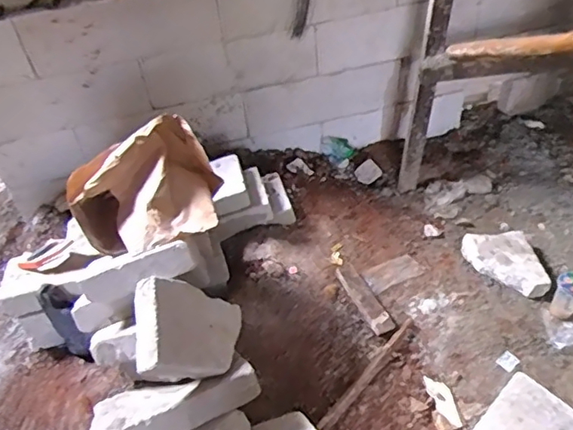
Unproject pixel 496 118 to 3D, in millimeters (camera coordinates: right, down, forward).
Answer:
(862, -395, 2230)

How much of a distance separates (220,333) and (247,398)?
15.9cm

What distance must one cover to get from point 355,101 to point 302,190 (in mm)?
379

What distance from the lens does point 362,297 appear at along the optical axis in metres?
1.621

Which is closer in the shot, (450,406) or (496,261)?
(450,406)

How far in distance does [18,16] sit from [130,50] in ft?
1.028

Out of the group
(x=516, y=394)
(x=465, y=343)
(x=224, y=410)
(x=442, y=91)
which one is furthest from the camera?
(x=442, y=91)

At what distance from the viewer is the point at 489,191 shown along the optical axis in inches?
77.50

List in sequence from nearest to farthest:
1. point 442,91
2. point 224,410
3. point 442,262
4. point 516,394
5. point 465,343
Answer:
point 224,410 → point 516,394 → point 465,343 → point 442,262 → point 442,91

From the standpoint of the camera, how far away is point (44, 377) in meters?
1.490

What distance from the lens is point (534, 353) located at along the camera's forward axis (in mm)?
1539

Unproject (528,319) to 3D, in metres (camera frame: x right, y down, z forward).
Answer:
(0.724, 0.312, 1.623)

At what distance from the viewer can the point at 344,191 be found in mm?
1996

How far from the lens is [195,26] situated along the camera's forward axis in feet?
5.403

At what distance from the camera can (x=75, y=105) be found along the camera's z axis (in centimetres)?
172.9

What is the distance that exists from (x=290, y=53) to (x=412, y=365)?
103.7 cm

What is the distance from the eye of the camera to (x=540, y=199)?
6.329 feet

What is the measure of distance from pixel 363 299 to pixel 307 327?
19.3 centimetres

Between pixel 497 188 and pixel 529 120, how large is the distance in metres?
0.466

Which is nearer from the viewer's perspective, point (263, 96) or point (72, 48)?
point (72, 48)

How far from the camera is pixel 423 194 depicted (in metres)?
1.985

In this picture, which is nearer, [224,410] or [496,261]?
[224,410]

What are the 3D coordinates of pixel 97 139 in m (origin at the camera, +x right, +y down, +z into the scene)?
(-0.660, -0.265, 1.879)
